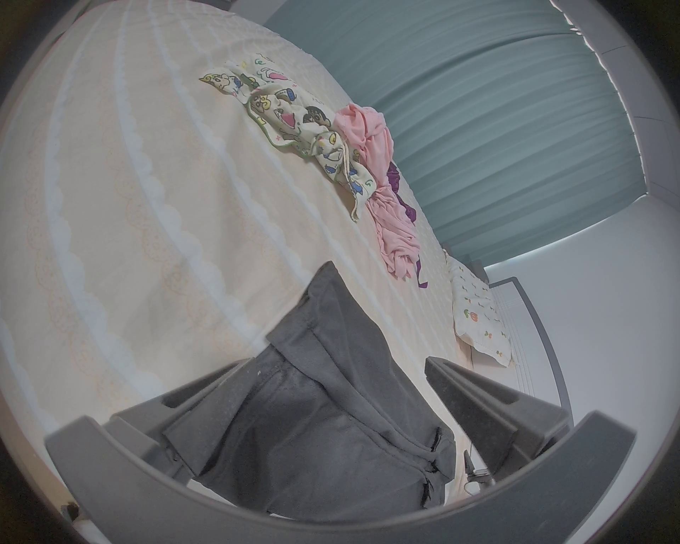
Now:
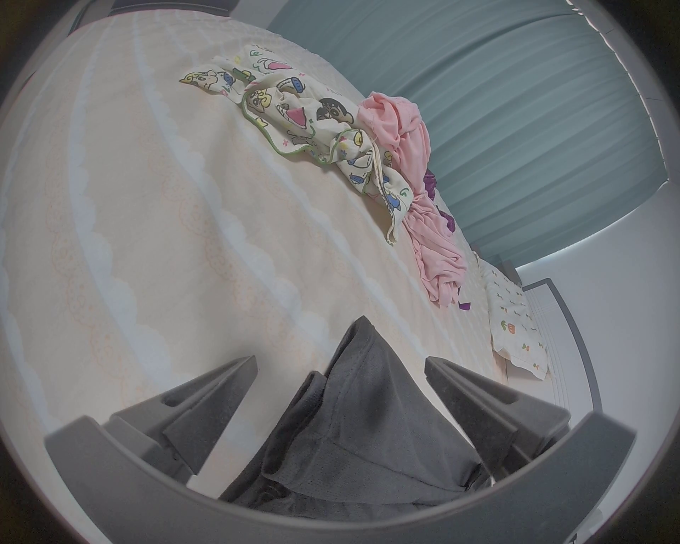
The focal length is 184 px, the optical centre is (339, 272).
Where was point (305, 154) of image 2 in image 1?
[292, 148]
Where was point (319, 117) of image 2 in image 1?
[304, 121]
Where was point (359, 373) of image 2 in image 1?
[320, 288]
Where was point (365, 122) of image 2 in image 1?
[339, 126]
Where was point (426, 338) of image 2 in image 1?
[381, 296]
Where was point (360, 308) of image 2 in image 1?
[326, 256]
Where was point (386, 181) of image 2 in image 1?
[354, 173]
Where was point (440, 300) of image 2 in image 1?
[397, 271]
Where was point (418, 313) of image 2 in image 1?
[375, 276]
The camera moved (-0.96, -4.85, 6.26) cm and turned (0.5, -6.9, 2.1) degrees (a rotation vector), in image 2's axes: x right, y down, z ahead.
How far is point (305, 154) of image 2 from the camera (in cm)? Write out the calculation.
Match in image 1: (292, 148)
Lens distortion: too large to triangulate
Estimated depth ≈ 19.2 cm
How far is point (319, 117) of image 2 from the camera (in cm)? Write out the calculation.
Match in image 1: (304, 121)
Lens distortion: too large to triangulate
Estimated depth ≈ 15.9 cm
